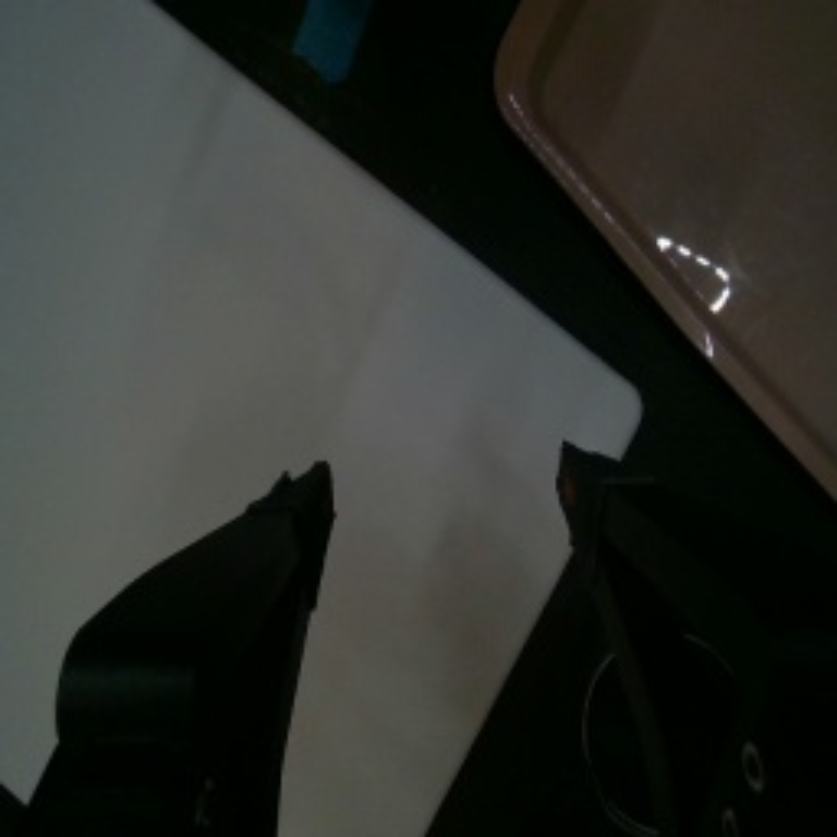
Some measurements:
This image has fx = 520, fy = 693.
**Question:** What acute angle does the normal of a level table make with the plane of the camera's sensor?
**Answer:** Roughly 82 degrees.

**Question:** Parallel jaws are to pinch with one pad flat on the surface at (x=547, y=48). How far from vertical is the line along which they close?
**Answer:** Roughly 43 degrees.

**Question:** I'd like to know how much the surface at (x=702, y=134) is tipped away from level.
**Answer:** Roughly 0 degrees.

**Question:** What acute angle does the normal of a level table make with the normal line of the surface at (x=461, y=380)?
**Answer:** Roughly 0 degrees.

